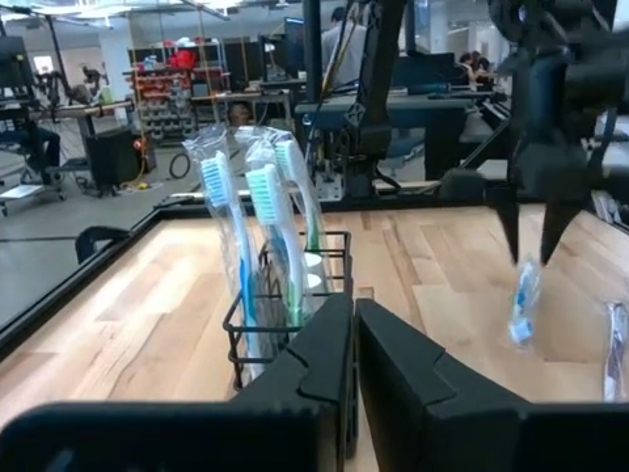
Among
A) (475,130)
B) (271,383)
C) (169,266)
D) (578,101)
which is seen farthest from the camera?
(475,130)

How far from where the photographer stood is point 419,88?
3.851 feet

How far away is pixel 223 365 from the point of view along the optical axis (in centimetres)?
37.6

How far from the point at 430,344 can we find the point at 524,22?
0.41m

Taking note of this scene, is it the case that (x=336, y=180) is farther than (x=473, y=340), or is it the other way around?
(x=336, y=180)

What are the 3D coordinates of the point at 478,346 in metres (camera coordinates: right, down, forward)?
(0.147, 0.099, 0.380)

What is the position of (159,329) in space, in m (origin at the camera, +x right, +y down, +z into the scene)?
(-0.161, 0.097, 0.435)

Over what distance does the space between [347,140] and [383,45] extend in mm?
155

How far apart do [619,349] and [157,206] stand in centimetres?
68.6

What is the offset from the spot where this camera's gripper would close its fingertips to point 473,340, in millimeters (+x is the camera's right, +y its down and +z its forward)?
(137, 76, 280)

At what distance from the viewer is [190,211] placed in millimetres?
745

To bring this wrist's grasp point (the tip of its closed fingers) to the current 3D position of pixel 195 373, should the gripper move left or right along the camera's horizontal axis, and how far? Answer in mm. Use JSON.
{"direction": "left", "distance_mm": 114}

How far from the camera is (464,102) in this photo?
0.97 meters

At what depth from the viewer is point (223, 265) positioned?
1.842 feet

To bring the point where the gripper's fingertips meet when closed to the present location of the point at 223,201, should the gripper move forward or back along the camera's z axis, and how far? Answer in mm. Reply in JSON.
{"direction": "forward", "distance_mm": 148}

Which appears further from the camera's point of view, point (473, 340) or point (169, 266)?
point (169, 266)

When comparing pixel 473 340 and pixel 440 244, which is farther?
pixel 440 244

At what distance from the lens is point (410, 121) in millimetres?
1003

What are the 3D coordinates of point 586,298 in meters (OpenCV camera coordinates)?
(0.280, 0.064, 0.436)

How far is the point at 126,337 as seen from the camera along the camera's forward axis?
424 mm

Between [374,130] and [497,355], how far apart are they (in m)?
0.43

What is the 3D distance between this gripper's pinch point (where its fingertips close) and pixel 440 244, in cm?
49.7

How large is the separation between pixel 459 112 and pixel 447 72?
28.0cm

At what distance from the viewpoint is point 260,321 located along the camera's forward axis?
26.9 cm

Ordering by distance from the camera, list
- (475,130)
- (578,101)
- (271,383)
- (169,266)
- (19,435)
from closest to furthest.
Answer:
1. (19,435)
2. (271,383)
3. (578,101)
4. (169,266)
5. (475,130)

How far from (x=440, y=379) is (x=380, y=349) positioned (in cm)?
1.6

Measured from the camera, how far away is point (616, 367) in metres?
0.34
